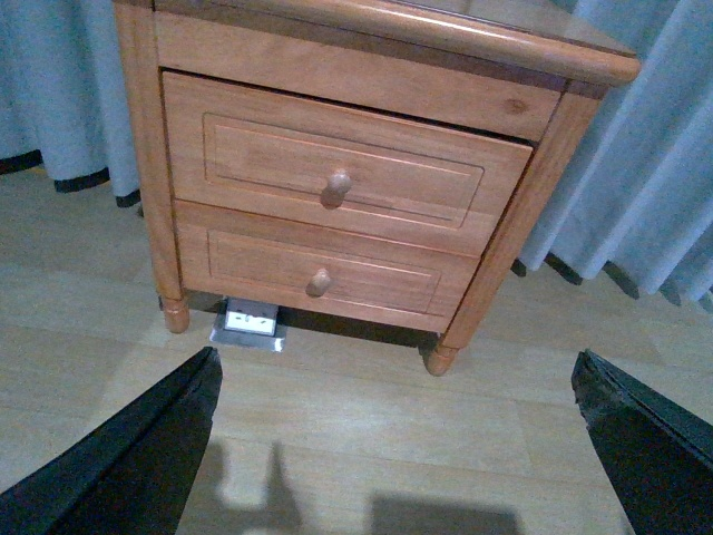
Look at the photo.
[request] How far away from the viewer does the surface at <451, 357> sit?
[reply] Maybe 66.5 centimeters.
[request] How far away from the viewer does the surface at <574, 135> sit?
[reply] Maybe 41.6 centimeters.
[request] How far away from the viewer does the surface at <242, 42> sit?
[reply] Maybe 39.0 centimeters.
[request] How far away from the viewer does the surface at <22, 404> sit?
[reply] Maybe 56.9 centimeters.
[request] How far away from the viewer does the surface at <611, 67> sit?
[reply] Maybe 37.2 centimeters.
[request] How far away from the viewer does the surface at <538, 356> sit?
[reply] Maybe 78.3 centimeters.
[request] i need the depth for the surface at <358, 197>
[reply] The camera is 47.5 centimeters from the surface at <358, 197>.
